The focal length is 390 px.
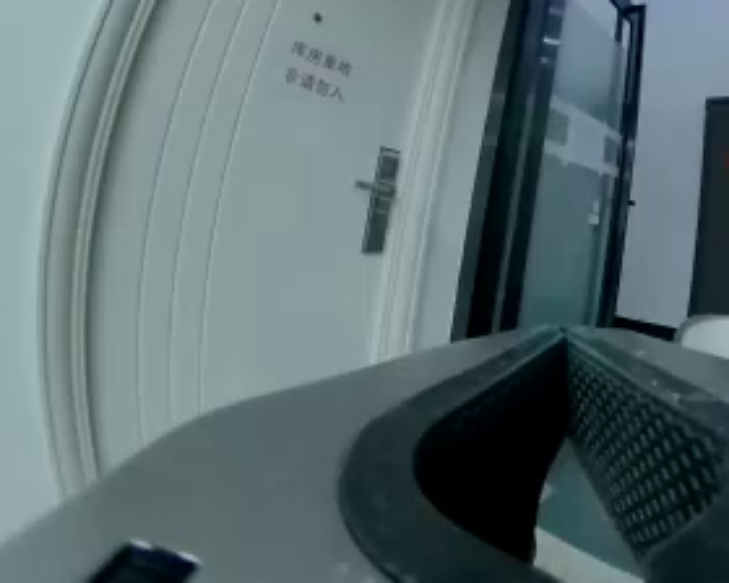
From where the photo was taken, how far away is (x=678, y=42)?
94.61 inches

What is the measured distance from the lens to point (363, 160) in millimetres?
1186

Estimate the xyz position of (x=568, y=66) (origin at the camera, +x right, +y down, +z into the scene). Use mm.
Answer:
(769, -885, 1246)

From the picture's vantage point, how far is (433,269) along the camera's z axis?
1.39m

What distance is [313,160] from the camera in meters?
1.12

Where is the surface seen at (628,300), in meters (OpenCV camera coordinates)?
(2.350, 0.240, 3.188)

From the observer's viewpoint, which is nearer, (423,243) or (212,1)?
(212,1)

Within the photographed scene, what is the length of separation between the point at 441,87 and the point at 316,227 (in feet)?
1.97

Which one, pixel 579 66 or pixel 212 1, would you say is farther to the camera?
pixel 579 66

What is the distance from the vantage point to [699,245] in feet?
8.54

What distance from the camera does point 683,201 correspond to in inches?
104.45

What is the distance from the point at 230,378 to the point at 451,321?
74.2 cm

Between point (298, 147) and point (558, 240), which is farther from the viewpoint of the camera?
point (558, 240)

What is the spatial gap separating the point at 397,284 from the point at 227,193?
1.850ft

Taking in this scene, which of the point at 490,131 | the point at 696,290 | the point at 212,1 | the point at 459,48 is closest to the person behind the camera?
the point at 212,1

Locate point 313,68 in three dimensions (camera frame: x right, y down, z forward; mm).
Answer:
(-181, -588, 1035)

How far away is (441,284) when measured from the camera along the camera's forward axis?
4.671 feet

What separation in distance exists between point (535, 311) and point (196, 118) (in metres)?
1.27

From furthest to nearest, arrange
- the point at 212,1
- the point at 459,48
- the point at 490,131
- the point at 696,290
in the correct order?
the point at 696,290 > the point at 490,131 > the point at 459,48 > the point at 212,1

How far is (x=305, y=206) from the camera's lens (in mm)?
1153

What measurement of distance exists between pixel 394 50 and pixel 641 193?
3080 millimetres

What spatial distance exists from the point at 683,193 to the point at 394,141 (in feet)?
9.99

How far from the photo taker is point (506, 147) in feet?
4.23
